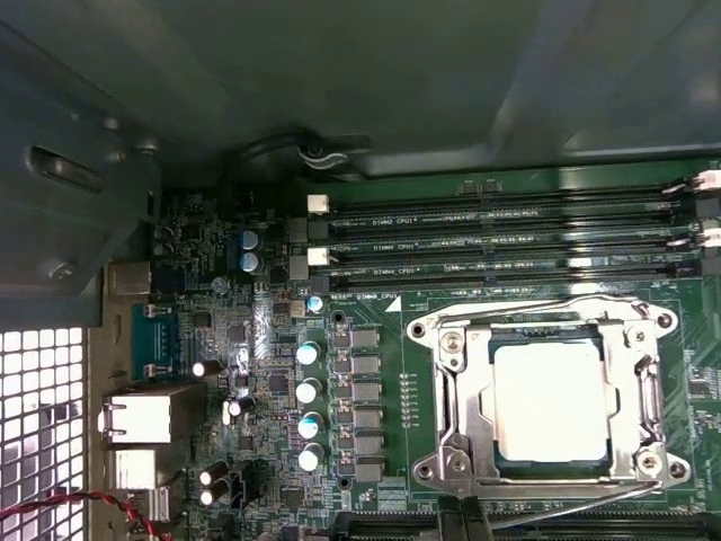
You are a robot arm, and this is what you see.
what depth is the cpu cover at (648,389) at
16.5 centimetres
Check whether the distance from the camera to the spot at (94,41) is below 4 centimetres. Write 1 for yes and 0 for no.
0
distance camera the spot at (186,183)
18.3 centimetres
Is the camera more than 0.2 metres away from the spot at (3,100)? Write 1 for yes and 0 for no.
0
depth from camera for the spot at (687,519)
16.4 centimetres
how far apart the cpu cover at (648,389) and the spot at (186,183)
19.8 centimetres
